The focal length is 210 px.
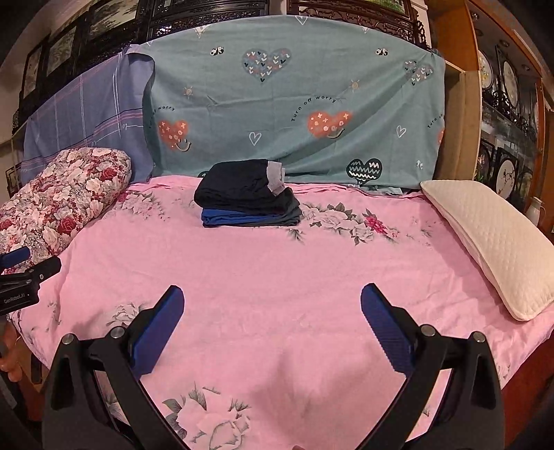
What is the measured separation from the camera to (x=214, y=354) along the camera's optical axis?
9.61 inches

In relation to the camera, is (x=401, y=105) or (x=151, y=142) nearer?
(x=401, y=105)

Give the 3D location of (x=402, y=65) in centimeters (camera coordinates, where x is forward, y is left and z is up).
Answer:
(53.5, -49.5, 61.9)

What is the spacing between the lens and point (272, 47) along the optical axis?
55.5cm

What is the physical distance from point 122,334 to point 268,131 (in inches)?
29.76

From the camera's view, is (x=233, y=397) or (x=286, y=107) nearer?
(x=233, y=397)

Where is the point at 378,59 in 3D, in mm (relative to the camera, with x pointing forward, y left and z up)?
(539, -390, 621)

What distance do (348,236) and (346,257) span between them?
87 mm

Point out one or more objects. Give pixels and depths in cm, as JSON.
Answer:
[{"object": "grey waistband", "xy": [275, 178], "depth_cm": 51.1}]

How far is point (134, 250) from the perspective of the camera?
0.444 metres

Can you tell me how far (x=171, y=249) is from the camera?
0.459 metres

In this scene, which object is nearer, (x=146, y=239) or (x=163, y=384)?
(x=163, y=384)

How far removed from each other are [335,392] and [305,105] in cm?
78.4

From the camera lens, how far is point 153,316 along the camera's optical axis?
0.077 metres

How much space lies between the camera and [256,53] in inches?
22.38

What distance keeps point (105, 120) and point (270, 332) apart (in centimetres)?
108.7

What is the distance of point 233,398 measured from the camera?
0.612 feet

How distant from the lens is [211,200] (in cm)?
50.3
